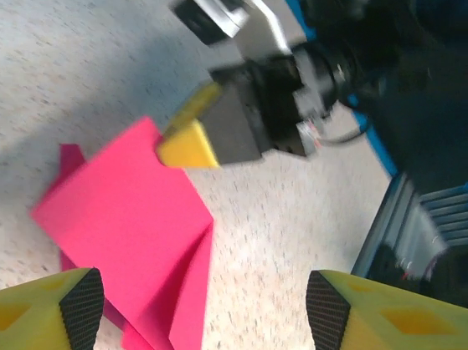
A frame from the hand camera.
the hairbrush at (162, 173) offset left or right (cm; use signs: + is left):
not in the image
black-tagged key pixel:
not in this picture
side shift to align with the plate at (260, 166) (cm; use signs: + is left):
not in the image
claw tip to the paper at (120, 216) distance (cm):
11.9
